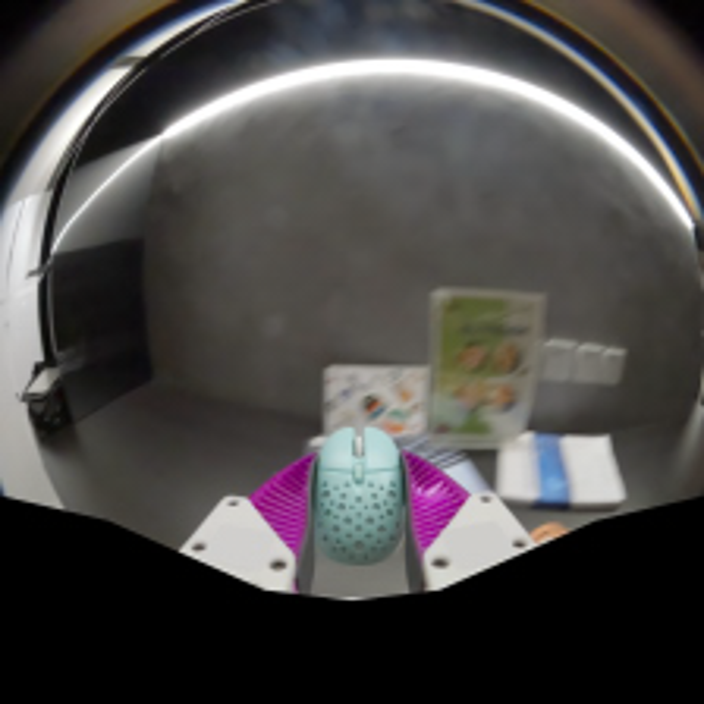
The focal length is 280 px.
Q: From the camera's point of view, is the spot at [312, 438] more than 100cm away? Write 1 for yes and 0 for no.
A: 0
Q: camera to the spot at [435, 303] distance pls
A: About 46.4cm.
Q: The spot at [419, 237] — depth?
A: About 51.0cm.
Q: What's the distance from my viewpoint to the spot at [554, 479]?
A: About 35.1cm.
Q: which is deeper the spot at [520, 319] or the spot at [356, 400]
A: The spot at [356, 400].
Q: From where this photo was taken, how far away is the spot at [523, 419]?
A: About 47.2cm.
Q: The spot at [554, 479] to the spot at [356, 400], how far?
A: About 44.1cm.
